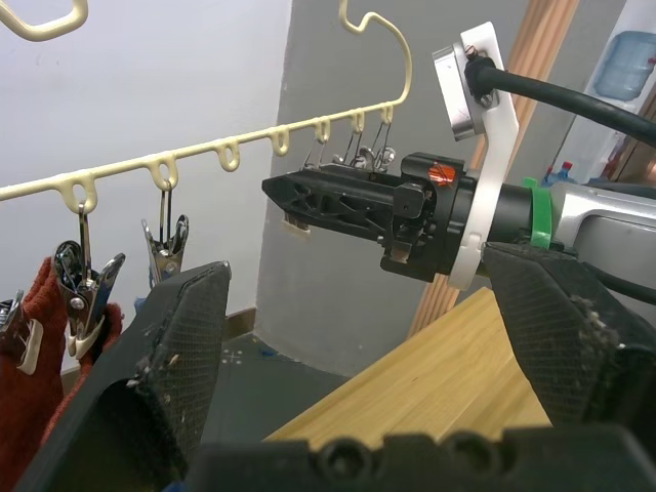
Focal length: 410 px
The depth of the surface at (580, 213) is 177mm.
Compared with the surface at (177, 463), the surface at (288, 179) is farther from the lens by 130mm.
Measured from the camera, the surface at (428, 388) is 435mm away.
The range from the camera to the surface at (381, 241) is 196mm.
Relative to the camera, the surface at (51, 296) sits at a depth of 168mm.
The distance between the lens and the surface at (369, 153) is 224mm.
